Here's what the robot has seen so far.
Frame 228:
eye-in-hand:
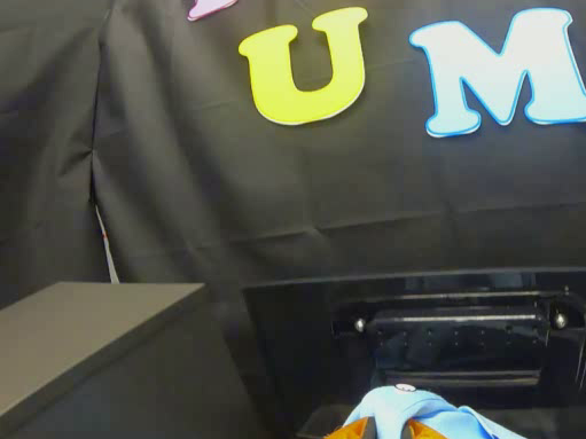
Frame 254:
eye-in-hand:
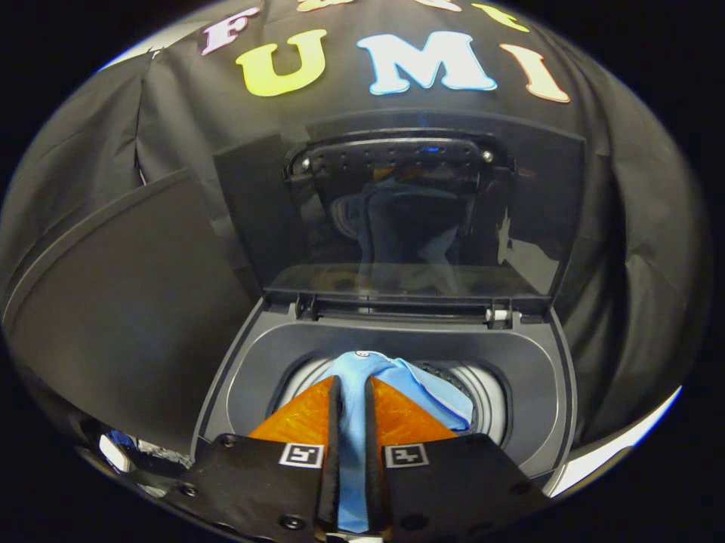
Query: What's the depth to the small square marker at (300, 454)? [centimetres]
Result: 5.5 centimetres.
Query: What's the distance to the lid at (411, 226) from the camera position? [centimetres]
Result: 22.8 centimetres.
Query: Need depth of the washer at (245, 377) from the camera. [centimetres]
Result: 21.9 centimetres.
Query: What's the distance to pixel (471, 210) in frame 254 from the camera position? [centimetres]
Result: 19.6 centimetres.
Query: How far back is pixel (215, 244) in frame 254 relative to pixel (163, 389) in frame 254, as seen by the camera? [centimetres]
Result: 12.7 centimetres.
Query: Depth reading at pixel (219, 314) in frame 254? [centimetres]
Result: 29.8 centimetres.
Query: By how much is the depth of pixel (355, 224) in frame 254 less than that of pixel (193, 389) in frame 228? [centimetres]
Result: 8.8 centimetres.
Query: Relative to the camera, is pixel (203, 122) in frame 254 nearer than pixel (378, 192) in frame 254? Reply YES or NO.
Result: NO.
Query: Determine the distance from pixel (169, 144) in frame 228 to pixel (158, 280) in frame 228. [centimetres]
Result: 40.3 centimetres.
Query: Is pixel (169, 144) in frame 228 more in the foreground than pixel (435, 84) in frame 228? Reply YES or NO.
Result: NO.
